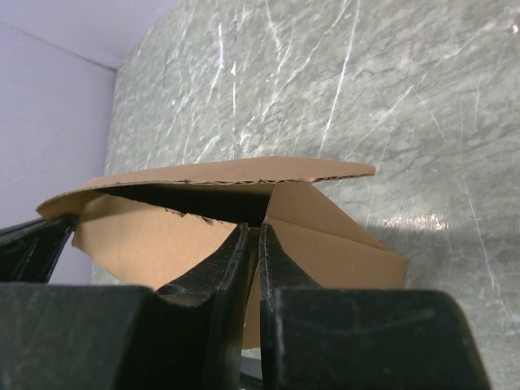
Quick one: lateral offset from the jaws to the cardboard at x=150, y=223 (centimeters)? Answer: 7.6 centimeters left
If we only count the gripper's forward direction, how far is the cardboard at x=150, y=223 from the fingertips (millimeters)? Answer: approximately 44 millimeters
